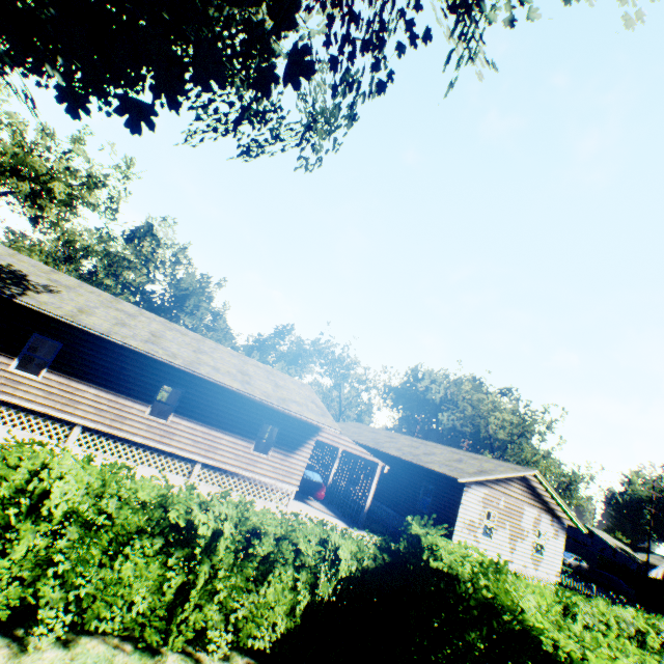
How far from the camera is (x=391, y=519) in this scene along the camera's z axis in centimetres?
2217

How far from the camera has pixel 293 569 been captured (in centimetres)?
622

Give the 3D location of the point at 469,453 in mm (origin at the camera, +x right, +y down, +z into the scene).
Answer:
(10229, 9071, 24703)

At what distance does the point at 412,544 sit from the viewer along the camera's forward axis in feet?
24.2

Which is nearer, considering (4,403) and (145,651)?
(145,651)

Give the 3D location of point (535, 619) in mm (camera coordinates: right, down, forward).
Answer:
(2687, 3794, 4375)

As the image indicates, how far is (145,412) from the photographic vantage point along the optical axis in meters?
14.4

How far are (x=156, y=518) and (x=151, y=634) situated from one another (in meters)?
1.67

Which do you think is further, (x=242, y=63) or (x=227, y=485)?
(x=227, y=485)

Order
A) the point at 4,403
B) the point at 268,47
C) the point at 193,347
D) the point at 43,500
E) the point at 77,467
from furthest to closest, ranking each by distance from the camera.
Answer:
1. the point at 193,347
2. the point at 4,403
3. the point at 268,47
4. the point at 77,467
5. the point at 43,500

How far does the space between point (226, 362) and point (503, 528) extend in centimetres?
1894

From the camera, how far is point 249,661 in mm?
5844

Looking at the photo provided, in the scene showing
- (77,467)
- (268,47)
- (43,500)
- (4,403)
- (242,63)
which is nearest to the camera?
(43,500)

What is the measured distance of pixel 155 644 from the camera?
5082 mm

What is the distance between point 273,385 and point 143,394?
20.9ft

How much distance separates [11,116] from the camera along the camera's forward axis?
20969 millimetres

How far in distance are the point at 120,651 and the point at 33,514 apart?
2512mm

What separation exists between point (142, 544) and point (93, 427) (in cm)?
1085

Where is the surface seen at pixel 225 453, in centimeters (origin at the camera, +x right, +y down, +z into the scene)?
(-502, 576, 1569)

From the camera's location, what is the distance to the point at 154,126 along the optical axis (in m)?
6.40

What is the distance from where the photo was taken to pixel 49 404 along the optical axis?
42.5 ft

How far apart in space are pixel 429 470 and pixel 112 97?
929 inches

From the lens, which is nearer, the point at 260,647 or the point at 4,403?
the point at 260,647
